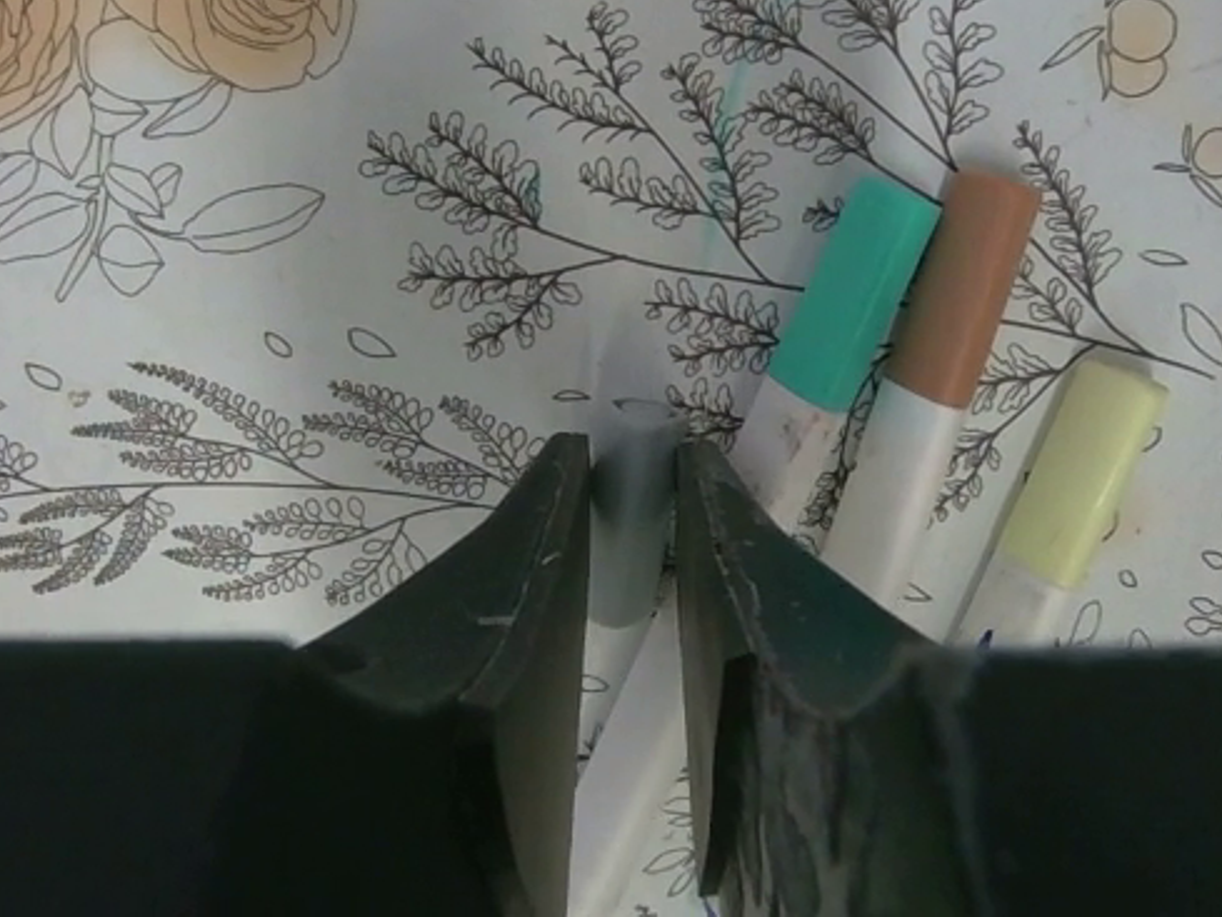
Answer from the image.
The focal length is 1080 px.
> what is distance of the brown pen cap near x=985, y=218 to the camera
14.1 cm
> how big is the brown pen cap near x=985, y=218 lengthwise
3.1 cm
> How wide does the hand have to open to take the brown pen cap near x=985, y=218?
1.2 cm
